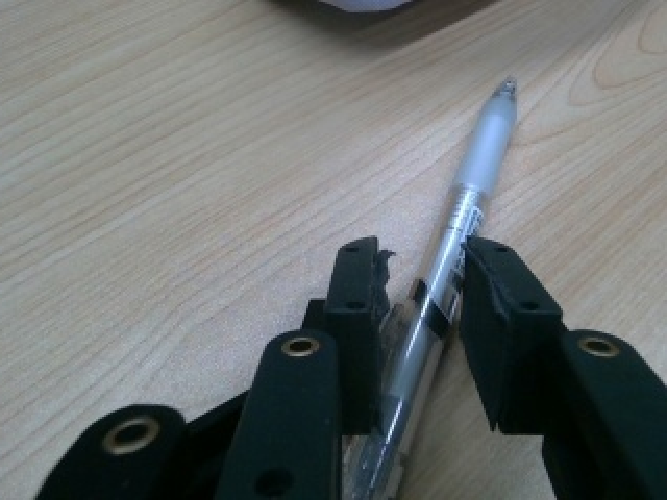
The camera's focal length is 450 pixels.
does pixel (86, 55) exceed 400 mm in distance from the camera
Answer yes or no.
No.
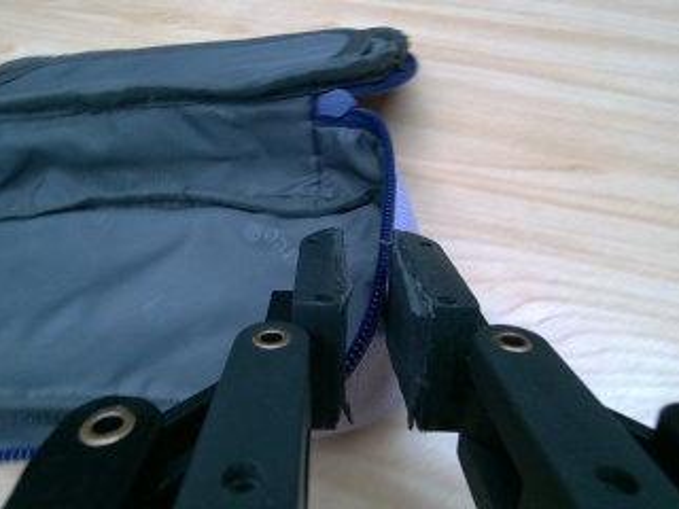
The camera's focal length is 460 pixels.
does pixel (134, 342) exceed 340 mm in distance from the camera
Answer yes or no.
No.
